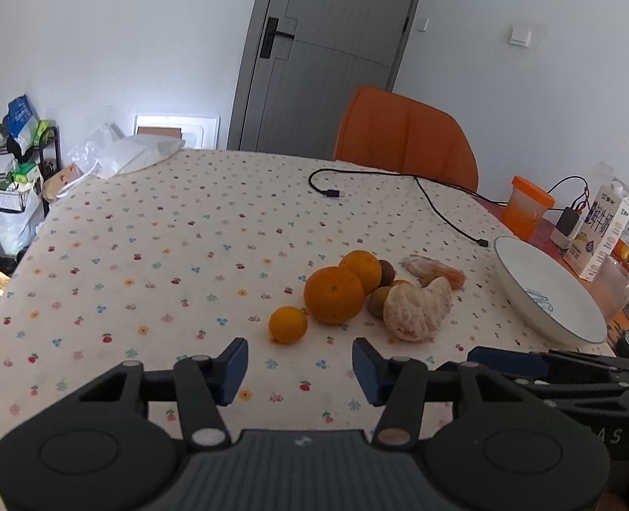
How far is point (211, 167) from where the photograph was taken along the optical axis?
0.425m

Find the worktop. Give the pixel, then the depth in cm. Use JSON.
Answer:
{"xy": [136, 249], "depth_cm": 24.2}

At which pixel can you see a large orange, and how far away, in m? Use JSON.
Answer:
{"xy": [334, 295], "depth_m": 0.216}

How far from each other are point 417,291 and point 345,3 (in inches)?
69.38

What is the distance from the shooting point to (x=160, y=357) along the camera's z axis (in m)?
0.170

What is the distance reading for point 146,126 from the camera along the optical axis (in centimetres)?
139.4

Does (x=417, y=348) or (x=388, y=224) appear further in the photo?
(x=388, y=224)

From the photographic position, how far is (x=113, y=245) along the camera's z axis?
0.239 m

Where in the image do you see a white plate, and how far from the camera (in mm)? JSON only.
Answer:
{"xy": [531, 283], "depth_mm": 372}

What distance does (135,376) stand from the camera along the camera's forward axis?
78 millimetres

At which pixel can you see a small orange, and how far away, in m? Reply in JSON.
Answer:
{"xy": [288, 325], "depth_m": 0.200}

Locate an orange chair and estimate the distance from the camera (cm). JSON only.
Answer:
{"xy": [406, 134], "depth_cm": 83.1}

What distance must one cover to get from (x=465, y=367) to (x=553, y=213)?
3.566 feet

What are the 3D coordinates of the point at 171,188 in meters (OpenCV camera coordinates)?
(-0.170, -0.081, 0.346)

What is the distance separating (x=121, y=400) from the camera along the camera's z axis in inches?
2.57

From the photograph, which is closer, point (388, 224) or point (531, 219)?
point (388, 224)

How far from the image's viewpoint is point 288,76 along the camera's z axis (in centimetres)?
149.7

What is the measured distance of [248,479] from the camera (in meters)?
0.045

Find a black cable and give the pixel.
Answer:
(483, 242)

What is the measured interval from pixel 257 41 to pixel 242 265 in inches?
61.10

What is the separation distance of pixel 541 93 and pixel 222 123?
4.986 ft

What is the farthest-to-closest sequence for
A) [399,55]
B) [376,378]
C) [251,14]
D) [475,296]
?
[399,55] → [251,14] → [475,296] → [376,378]

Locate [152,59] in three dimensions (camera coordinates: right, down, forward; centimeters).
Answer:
(-80.8, -101.2, 122.3)
